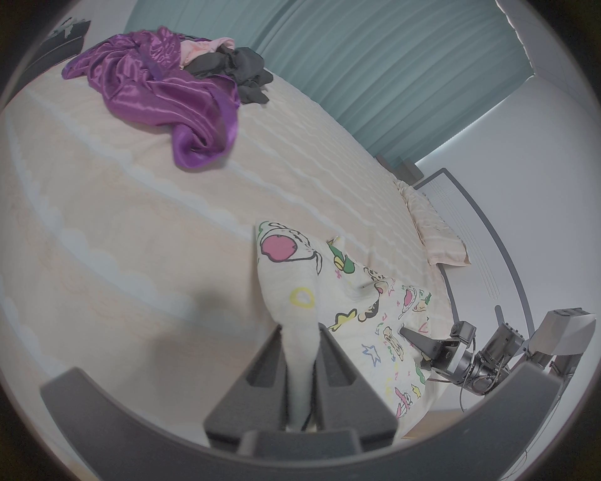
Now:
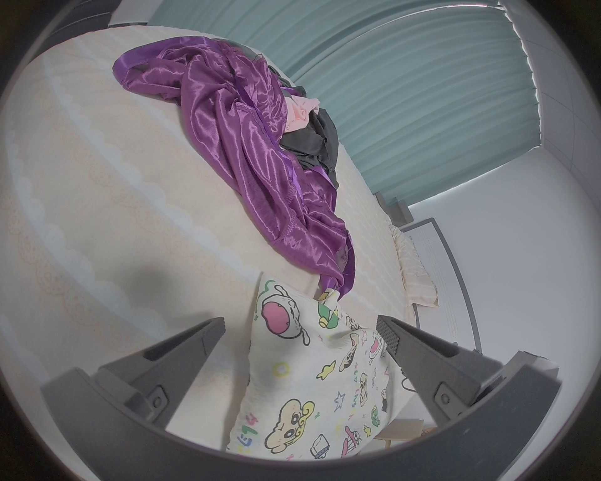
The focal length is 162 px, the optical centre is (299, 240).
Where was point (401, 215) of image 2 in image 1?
[410, 174]
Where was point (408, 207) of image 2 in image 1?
[416, 164]
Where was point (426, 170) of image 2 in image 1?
[424, 118]
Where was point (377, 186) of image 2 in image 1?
[374, 147]
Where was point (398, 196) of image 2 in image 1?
[401, 155]
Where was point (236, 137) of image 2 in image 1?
out of view
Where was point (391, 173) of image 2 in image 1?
[385, 128]
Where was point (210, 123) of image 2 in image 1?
out of view
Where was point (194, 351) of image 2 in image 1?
on the gripper
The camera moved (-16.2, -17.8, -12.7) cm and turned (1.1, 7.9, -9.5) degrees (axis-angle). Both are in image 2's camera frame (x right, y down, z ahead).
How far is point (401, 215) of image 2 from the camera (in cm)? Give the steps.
Match in image 1: (410, 174)
Lens distortion: too large to triangulate
Estimated depth ≈ 159.9 cm
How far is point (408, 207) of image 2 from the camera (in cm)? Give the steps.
Match in image 1: (416, 164)
Lens distortion: too large to triangulate
Estimated depth ≈ 166.2 cm
